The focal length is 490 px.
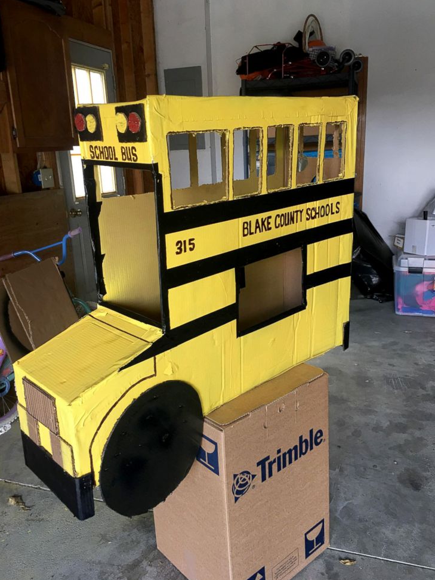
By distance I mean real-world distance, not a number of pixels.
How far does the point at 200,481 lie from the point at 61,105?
2.76m

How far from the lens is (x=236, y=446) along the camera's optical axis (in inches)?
52.0

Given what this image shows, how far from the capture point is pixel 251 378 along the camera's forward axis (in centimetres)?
131

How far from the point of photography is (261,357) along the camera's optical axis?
1.31 metres

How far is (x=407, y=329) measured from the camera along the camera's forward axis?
12.5 feet

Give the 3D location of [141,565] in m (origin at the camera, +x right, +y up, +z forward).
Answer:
(-0.28, -1.00, 1.76)

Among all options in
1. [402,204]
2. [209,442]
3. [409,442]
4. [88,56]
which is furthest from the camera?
[402,204]

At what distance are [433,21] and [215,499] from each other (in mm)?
4420

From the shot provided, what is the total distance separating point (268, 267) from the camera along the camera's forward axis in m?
1.40

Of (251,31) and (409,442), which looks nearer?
(409,442)

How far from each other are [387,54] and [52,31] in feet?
9.50

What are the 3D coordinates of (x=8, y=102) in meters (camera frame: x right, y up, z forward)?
(-1.25, 1.12, 2.91)

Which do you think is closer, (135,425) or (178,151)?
(135,425)

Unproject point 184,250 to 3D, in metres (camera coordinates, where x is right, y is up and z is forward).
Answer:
(-0.07, 0.08, 1.03)

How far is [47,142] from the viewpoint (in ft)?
10.5

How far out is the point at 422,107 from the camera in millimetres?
4380

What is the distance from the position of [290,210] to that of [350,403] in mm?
1826

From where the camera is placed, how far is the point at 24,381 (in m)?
1.12

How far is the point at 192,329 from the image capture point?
1.10 meters

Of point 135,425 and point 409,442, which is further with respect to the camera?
point 409,442

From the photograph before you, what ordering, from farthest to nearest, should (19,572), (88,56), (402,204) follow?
(402,204) > (88,56) > (19,572)

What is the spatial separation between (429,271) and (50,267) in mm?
2958

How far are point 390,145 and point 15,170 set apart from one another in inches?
130
